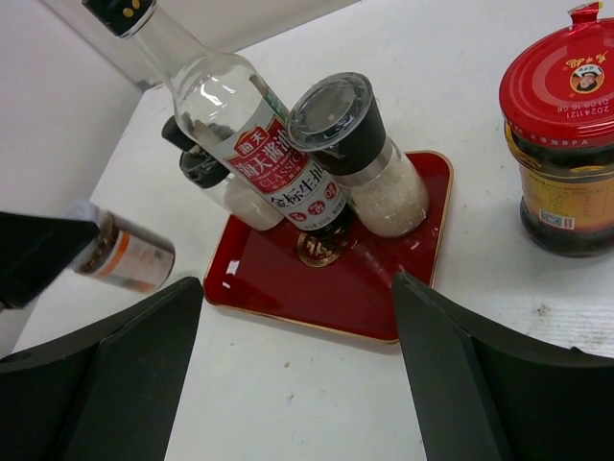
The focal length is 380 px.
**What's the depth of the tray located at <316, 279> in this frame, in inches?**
13.7

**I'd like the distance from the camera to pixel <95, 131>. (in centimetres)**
78.3

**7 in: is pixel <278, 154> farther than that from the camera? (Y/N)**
Y

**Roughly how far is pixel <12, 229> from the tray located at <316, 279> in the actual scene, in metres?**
0.232

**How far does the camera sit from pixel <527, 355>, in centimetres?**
6.7

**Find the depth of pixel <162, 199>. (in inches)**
22.0

